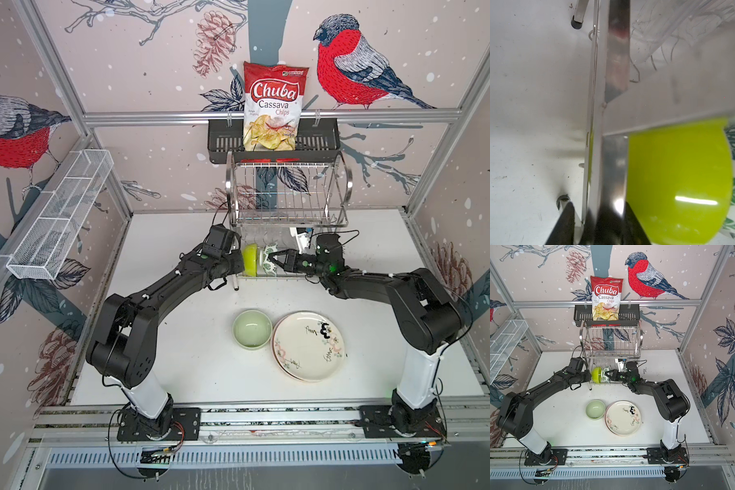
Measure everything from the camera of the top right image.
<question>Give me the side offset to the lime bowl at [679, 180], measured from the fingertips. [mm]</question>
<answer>47 millimeters to the right</answer>
